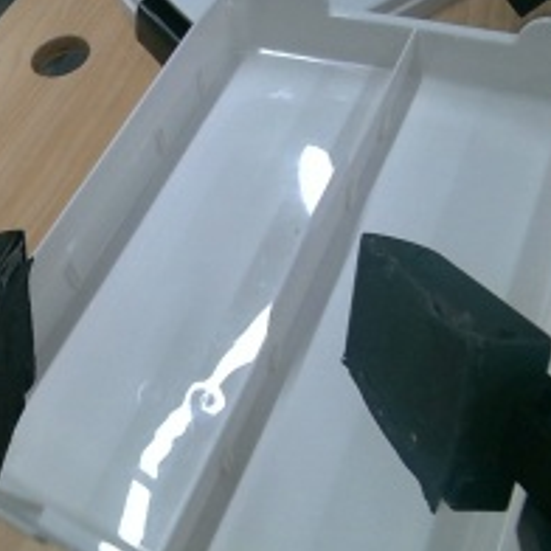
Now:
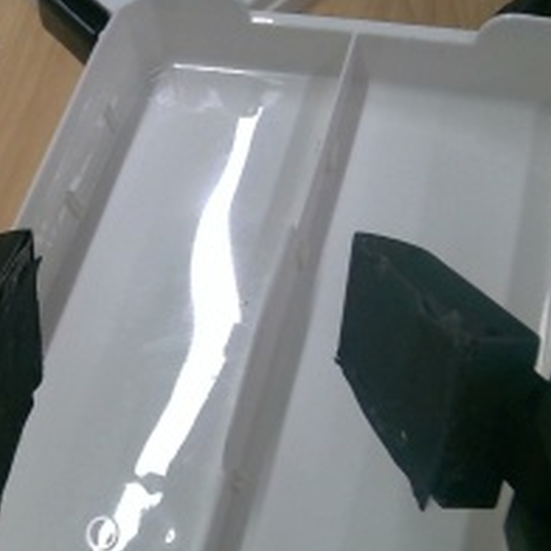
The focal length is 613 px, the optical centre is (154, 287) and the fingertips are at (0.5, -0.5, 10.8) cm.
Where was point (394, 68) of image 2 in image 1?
[446, 64]
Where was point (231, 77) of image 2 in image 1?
[305, 64]
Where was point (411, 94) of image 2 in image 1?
[458, 88]
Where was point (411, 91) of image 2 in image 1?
[458, 86]
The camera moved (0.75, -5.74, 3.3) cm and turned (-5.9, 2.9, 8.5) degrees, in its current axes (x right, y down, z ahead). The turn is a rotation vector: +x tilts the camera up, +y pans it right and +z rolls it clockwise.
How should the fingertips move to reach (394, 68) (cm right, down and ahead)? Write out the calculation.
Same point in image 1: (446, 64)
Lens distortion: small
Corrected for the turn = (446, 64) rotated by (5.9, -2.9, -8.5) degrees = (380, -45)
Parallax in y = -45 − 68 = -113 px
Pixels from centre = -45 − 287 = -332 px
Depth = (focal length × move down − pixels from centre × move ahead) ÷ parallax = (613 × (-5.74) − (-332) × 3.3) ÷ (-113) = (-3518.62 − (-1095.6)) ÷ (-113) = -2423.02 ÷ (-113) = 21.4 cm
Right of the camera = (x − centre x) × depth ÷ focal length = (394 − 154) × 21.4 ÷ 613 = 8.4 cm
Down from the camera = (y − centre y) × depth ÷ focal length = (68 − 287) × 21.4 ÷ 613 = -7.6 cm
Offset = (right, down, depth) − fingertips = (8.4, -7.6, 21.4) − (0.5, -0.5, 10.8) = (7.9, -7.1, 10.6) cm
Would the fingertips close on that exact spot? no
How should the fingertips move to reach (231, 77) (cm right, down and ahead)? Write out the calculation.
Same point in image 1: (305, 64)
Lens distortion: small
Corrected for the turn = (305, 64) rotated by (5.9, -2.9, -8.5) degrees = (238, -26)
Parallax in y = -26 − 77 = -103 px
Pixels from centre = -26 − 287 = -313 px
Depth = (focal length × move down − pixels from centre × move ahead) ÷ parallax = (613 × (-5.74) − (-313) × 3.3) ÷ (-103) = (-3518.62 − (-1032.9)) ÷ (-103) = -2485.72 ÷ (-103) = 24.1 cm
Right of the camera = (x − centre x) × depth ÷ focal length = (231 − 154) × 24.1 ÷ 613 = 3.0 cm
Down from the camera = (y − centre y) × depth ÷ focal length = (77 − 287) × 24.1 ÷ 613 = -8.3 cm
Offset = (right, down, depth) − fingertips = (3.0, -8.3, 24.1) − (0.5, -0.5, 10.8) = (2.5, -7.8, 13.3) cm
Would the fingertips close on that exact spot? no
